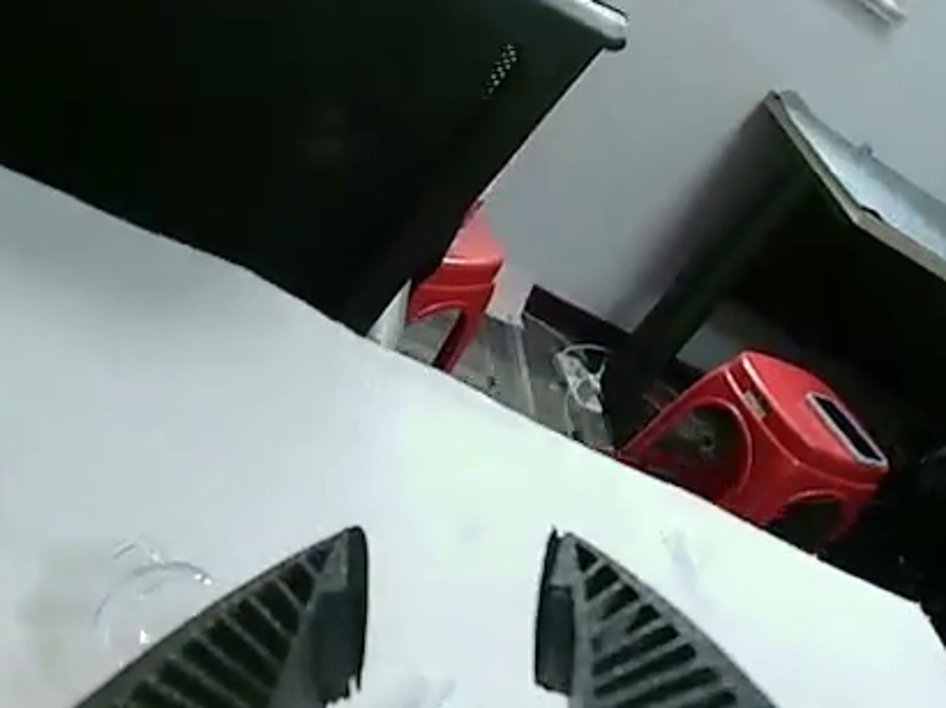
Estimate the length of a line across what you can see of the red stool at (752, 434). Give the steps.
Physical size ≈ 33.9 cm
Edges: (678, 399), (874, 493)
Size in pixels = √((874 - 678)² + (493 - 399)²) = 217 px
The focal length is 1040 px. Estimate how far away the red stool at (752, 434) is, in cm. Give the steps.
Distance = focal length · physical size / size in pixels = 1040 · 33.9 / 217 = 162.5 cm
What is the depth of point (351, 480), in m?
0.431
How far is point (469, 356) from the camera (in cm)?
203.6
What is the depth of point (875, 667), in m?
0.547
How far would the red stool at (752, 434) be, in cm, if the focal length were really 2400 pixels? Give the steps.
Distance = focal length · physical size / size in pixels = 2400 · 33.9 / 217 = 374.9 cm
